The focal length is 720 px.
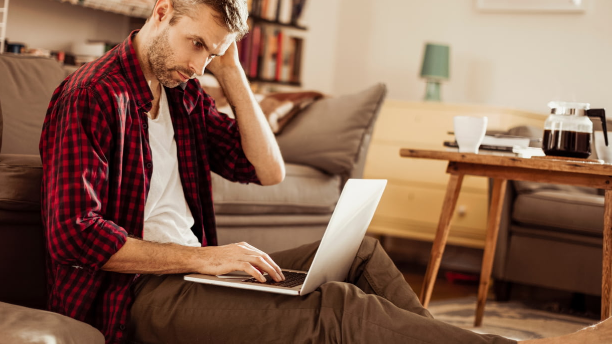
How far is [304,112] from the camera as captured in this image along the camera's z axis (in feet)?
9.71

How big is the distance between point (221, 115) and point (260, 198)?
0.83 m

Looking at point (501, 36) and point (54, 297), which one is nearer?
point (54, 297)

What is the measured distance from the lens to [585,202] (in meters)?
2.66

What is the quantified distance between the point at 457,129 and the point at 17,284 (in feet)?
3.95

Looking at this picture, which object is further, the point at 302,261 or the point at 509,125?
the point at 509,125

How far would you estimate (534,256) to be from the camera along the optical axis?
2784 millimetres

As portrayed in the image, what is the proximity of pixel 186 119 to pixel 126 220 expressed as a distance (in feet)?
1.01

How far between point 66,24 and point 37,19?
6.5 inches

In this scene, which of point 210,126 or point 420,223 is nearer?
point 210,126

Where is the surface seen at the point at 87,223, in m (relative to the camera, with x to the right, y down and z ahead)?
(-0.38, 0.09, 1.23)

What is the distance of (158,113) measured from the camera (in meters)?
1.55

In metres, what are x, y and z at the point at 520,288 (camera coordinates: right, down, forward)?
(0.90, 0.49, 3.08)

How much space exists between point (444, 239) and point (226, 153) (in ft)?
2.30

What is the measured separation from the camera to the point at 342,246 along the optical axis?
1384 millimetres

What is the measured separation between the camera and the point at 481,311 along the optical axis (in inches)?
90.1

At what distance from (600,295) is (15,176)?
2.13 m

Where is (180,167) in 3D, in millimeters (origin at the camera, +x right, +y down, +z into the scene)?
(-277, -11, 1583)

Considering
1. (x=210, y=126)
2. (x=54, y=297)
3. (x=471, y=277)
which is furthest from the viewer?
(x=471, y=277)

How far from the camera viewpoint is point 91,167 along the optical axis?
4.12ft

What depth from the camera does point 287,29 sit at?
4.24 m

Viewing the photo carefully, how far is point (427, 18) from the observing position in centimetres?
433

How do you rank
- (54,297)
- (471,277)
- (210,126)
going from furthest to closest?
1. (471,277)
2. (210,126)
3. (54,297)
